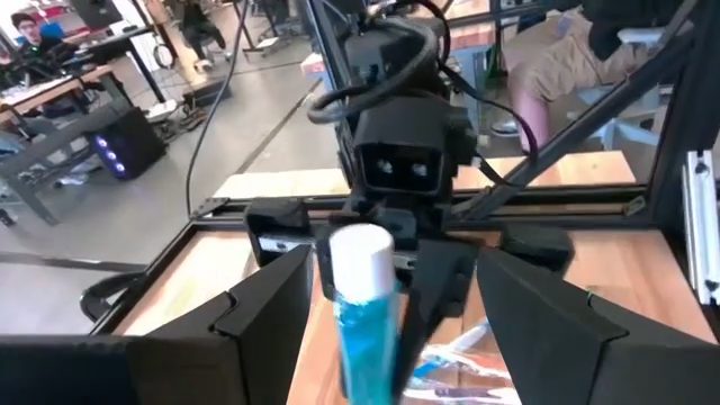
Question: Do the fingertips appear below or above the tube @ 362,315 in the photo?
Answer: above

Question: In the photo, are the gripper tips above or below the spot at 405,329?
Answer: above

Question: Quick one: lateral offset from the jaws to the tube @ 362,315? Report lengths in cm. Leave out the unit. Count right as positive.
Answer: -1.0

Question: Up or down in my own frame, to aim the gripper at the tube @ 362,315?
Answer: down

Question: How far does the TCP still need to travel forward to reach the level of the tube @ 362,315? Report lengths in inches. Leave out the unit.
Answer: 0.6

